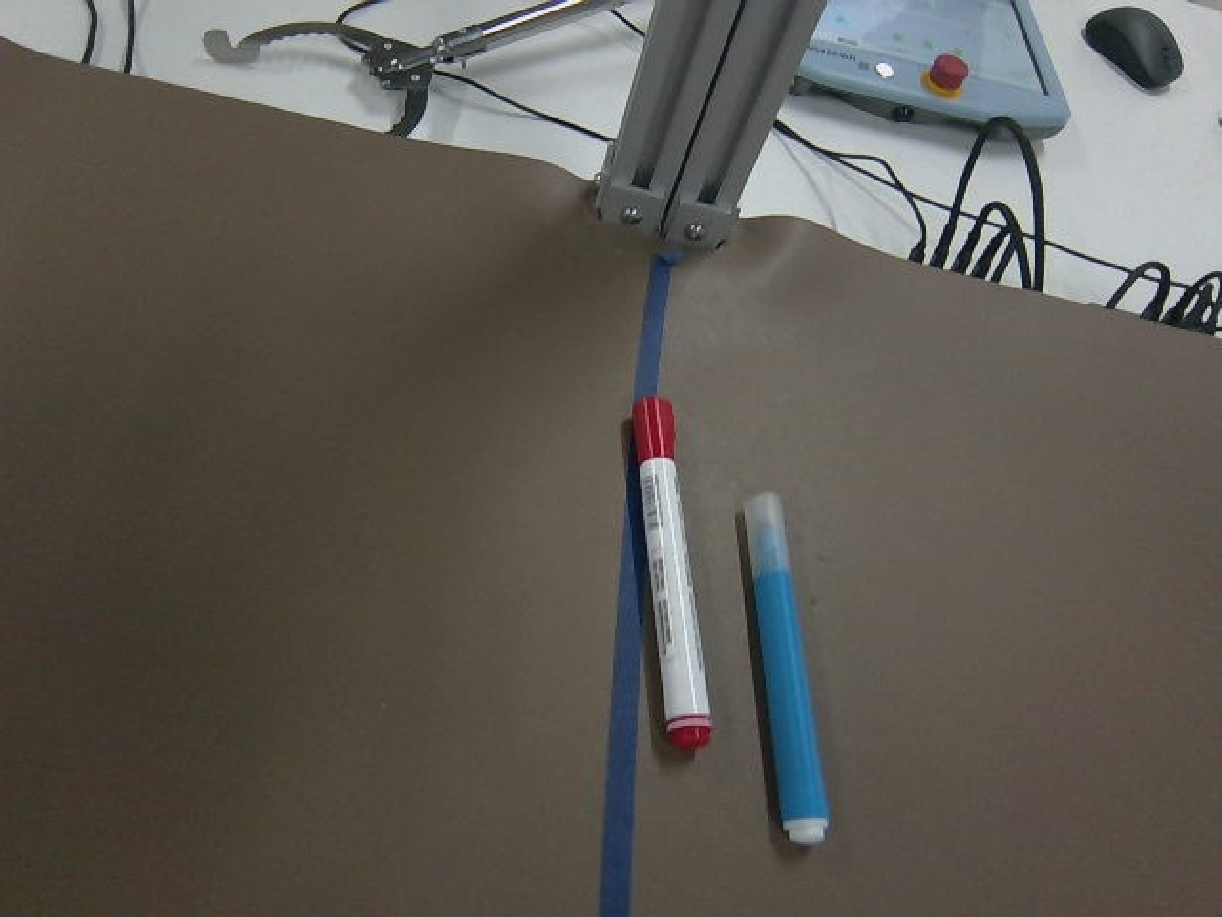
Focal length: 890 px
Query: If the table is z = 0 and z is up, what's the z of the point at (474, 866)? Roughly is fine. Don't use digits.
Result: Zero centimetres.
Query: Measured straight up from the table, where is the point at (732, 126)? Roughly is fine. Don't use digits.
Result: Seven centimetres.
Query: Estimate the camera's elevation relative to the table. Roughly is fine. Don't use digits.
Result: Thirty centimetres.
